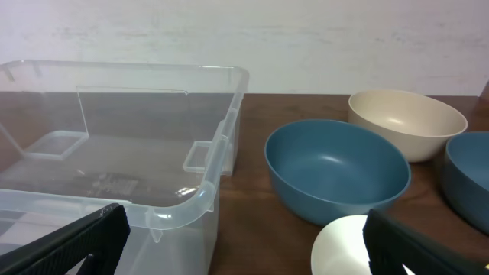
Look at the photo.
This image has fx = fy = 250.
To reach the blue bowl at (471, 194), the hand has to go right.
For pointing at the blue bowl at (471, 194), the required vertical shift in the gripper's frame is down.
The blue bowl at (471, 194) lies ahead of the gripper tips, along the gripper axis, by 5.9 in.
